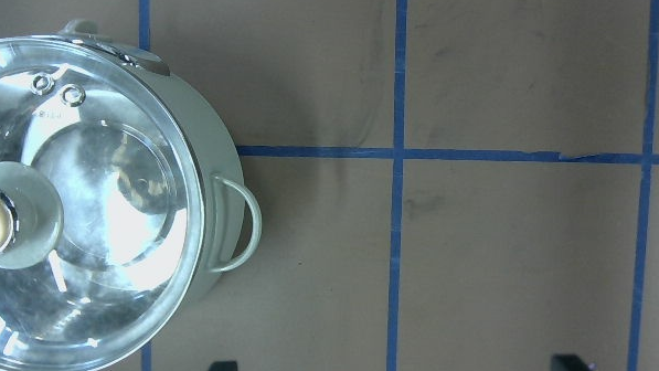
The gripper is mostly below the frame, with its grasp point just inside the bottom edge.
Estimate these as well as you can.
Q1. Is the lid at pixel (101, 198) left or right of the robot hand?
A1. Left!

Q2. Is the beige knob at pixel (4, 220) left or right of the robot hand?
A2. Left!

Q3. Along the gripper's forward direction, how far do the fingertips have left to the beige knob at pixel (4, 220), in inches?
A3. Around 5.7 inches forward.

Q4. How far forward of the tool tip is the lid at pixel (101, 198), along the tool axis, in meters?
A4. Close to 0.253 meters.

